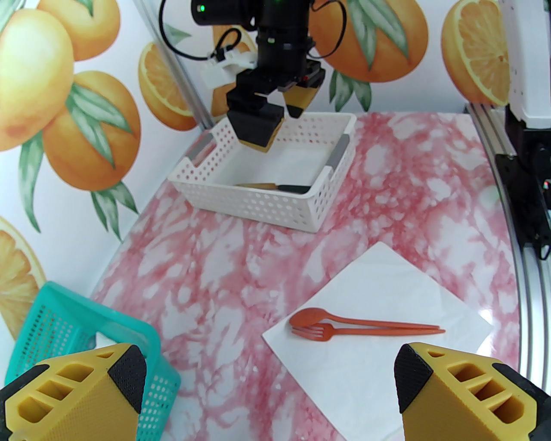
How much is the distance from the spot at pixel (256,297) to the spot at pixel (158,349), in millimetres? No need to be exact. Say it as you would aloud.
One hundred sixty millimetres.
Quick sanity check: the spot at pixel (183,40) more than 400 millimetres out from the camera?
Yes.
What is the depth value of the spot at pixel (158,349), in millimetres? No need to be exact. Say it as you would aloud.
Two hundred fifty-two millimetres.
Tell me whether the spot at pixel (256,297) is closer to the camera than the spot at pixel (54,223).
Yes.
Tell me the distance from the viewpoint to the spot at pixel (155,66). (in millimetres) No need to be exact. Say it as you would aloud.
Six hundred thirty-seven millimetres.
